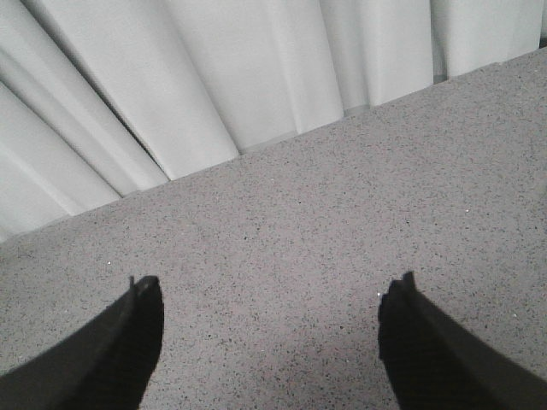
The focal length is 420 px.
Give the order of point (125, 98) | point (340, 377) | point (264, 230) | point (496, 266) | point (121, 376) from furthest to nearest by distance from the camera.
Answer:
point (264, 230) → point (125, 98) → point (496, 266) → point (340, 377) → point (121, 376)

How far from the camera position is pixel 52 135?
1.611 ft

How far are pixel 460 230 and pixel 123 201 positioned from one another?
43.4cm

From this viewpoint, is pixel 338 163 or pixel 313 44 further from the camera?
pixel 338 163

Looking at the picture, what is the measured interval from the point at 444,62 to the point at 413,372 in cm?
56.2

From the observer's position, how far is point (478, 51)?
552 mm

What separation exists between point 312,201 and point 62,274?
0.332 metres

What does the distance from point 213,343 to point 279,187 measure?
0.674 feet

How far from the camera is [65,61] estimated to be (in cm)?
42.6

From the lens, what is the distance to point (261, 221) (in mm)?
522

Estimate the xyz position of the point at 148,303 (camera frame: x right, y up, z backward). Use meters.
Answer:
(-0.029, -0.027, -0.099)

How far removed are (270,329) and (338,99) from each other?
0.993 feet

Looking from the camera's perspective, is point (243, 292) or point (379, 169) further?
point (379, 169)

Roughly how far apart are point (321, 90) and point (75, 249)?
1.260 ft

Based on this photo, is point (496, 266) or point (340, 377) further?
point (496, 266)

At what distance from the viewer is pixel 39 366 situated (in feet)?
0.230

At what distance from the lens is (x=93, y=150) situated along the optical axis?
1.729ft

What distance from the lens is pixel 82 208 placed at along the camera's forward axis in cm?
59.0

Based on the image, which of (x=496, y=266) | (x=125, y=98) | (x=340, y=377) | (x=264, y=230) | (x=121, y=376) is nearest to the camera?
(x=121, y=376)

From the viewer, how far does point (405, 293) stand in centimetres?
10.3

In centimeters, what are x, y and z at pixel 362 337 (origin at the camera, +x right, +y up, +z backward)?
(8.7, -14.7, -41.6)

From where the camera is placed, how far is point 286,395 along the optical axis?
401 millimetres

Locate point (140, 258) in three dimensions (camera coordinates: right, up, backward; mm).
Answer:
(-167, -88, -530)
